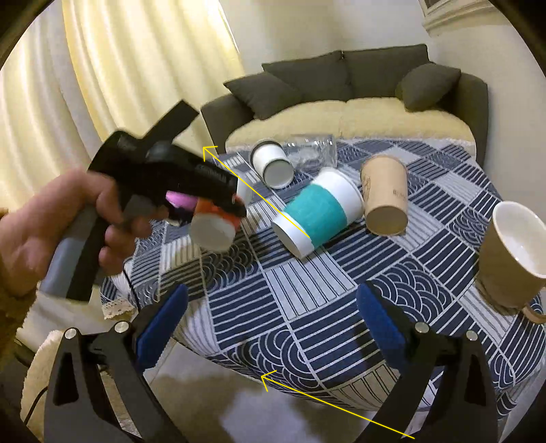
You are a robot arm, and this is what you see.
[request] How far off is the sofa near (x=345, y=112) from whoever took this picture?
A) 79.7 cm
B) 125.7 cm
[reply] A
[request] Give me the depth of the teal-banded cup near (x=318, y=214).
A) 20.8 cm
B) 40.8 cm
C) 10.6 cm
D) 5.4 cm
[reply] A
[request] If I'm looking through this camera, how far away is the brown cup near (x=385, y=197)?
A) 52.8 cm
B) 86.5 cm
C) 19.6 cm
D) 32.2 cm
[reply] C
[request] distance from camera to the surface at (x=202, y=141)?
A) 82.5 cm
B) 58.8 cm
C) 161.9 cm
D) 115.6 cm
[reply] D
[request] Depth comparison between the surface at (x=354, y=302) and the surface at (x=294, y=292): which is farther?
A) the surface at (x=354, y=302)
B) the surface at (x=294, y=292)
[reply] B
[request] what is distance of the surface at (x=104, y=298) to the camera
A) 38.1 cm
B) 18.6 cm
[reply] A
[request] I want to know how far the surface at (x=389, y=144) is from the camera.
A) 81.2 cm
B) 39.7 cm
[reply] B
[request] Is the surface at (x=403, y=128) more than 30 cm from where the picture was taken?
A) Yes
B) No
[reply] A
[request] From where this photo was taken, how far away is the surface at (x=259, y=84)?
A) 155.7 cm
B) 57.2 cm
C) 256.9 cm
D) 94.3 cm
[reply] D
